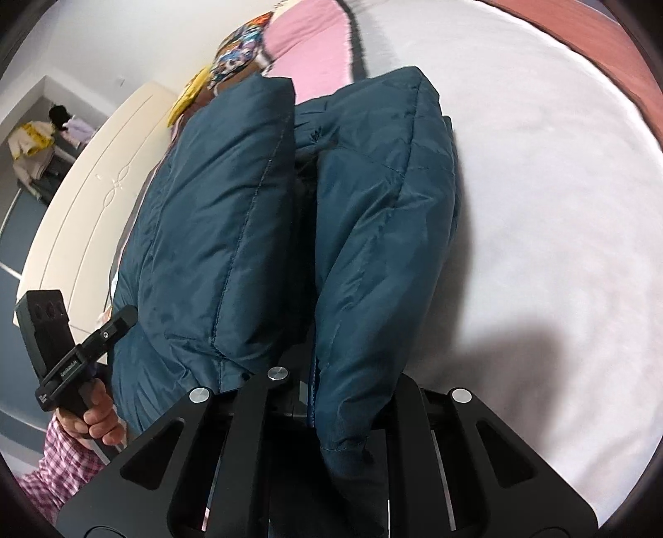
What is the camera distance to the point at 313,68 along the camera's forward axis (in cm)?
46.0

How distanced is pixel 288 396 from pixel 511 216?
176mm

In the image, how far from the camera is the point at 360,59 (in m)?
0.349

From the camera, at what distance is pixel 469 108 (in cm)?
18.9

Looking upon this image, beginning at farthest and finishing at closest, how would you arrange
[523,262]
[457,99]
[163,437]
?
[457,99] → [523,262] → [163,437]

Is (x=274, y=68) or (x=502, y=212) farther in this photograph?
(x=274, y=68)

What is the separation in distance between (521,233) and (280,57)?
1.095 m

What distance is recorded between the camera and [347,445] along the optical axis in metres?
0.061

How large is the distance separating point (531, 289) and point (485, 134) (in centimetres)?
14.0

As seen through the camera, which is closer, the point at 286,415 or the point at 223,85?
the point at 286,415

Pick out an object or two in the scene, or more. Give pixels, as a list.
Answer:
- cream headboard [95, 195]
- jacket [231, 223]

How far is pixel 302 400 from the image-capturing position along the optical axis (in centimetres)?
6.9

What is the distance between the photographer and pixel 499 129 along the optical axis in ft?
0.540

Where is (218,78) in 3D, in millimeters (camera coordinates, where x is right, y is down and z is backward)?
(-512, -875, -866)

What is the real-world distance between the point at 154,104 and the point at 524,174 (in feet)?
6.097

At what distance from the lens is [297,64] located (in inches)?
22.12

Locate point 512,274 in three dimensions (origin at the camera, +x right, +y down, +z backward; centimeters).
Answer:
(11.8, 0.5, -13.4)

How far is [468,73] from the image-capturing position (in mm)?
202
